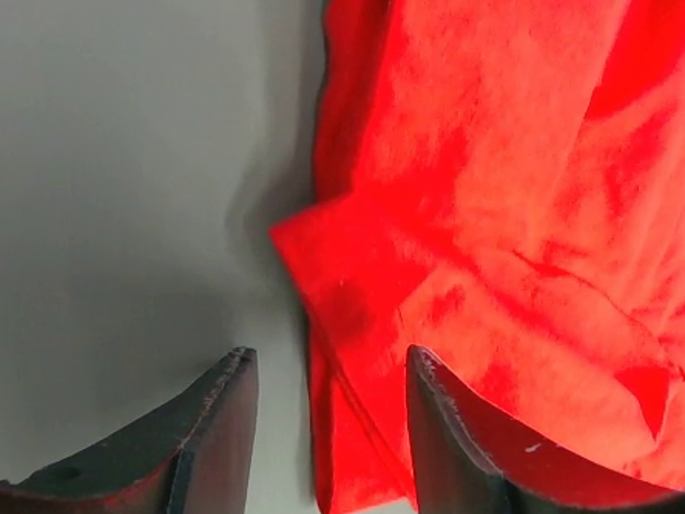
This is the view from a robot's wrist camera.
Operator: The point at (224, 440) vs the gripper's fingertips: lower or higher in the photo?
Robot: Lower.
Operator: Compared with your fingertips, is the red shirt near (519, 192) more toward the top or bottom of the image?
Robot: Top.
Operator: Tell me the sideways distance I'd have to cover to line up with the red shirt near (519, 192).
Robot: Right by 6 cm.
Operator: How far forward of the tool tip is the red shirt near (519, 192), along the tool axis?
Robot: 5 cm.
